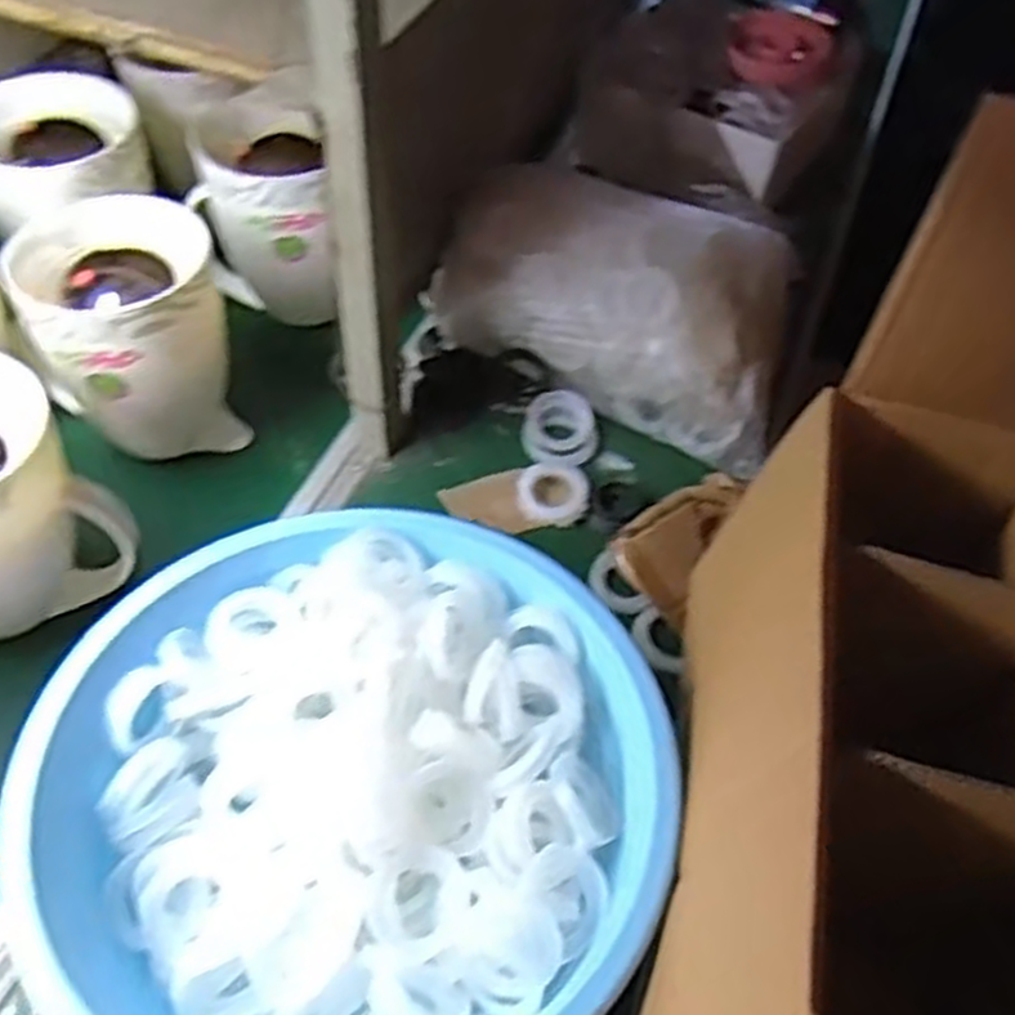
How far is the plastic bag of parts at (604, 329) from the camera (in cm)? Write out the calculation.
Endpoints: (453, 227), (778, 365)
Actual size ≈ 33.8 cm
Size in the image = √((778 − 453)² + (365 − 227)²) = 353 px
Focal length ≈ 1010 px
Distance from the camera = focal length × actual size ÷ size in the image = 1010 × 33.8 ÷ 353 = 96.7 cm
